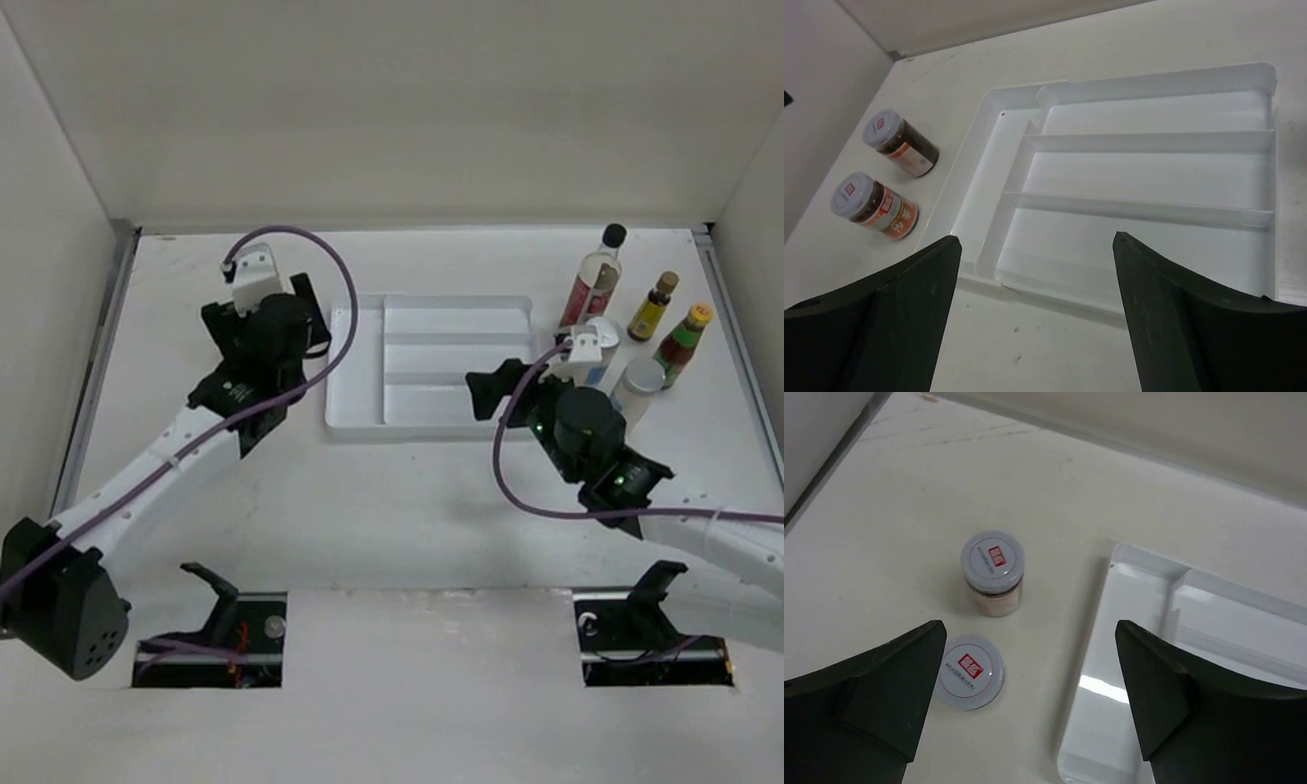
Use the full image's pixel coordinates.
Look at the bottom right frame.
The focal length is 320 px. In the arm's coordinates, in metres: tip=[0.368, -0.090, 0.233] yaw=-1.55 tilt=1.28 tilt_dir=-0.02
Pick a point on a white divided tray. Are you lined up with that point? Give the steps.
White divided tray: at (1111, 661)
Spot straight below the gripper: (1011, 685)
Gap right in the image ~ 0.116 m
Gap up in the image ~ 0.028 m
Image right, in the arm's axes = (cos(yaw), sin(yaw)) = (cos(-1.55), sin(-1.55)) = (0.021, -1.000)
Image up, in the arm's axes = (-sin(yaw), cos(yaw)) = (1.000, 0.021)
Move = gap right * image right + gap up * image up = 0.116 * (0.021, -1.000) + 0.028 * (1.000, 0.021) = (0.030, -0.115) m
Target = tip + move = (0.368, -0.090) + (0.030, -0.115) = (0.398, -0.205) m
Length of the move = sqrt(0.030**2 + (-0.115)**2) = 0.119 m
Lined up (within 0.02 m)? 0.119 >= 0.02, so no
